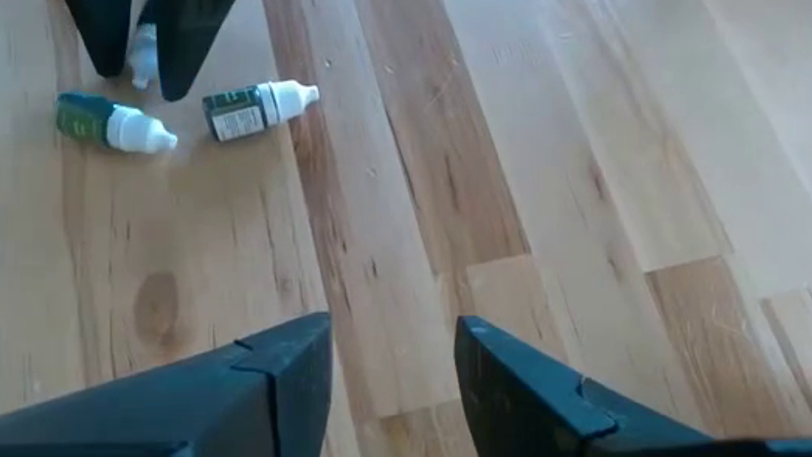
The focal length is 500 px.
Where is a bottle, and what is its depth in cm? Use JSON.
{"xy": [255, 108], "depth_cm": 21.2}
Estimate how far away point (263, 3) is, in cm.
24.5
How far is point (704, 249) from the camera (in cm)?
21.5
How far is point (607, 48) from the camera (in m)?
0.25
